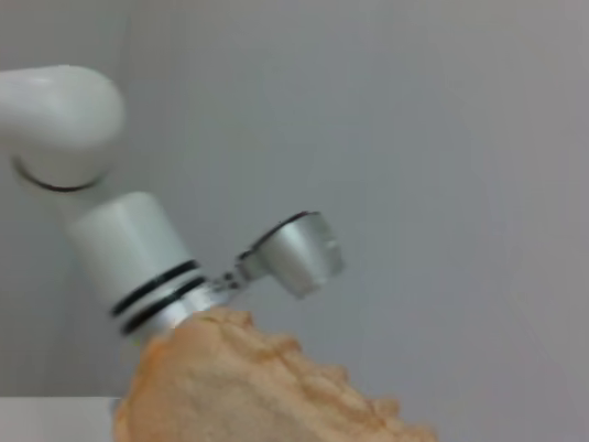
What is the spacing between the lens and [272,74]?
860mm

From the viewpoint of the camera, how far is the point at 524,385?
562mm

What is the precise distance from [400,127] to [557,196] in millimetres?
186

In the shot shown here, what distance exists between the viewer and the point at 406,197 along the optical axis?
2.211 feet

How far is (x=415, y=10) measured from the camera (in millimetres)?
692

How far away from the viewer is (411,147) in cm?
67.8

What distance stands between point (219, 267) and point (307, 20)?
1.119 feet

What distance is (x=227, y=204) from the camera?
2.958 ft

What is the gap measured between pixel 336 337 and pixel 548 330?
0.781 ft

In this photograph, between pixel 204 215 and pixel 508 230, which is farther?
pixel 204 215

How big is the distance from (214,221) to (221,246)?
0.137ft

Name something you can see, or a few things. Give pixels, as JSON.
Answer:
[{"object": "bread", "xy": [259, 408]}]

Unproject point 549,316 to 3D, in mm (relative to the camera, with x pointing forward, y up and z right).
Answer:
(555, -78, 209)

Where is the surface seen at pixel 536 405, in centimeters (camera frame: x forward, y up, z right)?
(55.4, -15.0, 19.7)

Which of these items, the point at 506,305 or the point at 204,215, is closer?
the point at 506,305

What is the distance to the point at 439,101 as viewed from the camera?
65.9cm

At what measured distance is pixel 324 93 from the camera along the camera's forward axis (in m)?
0.782
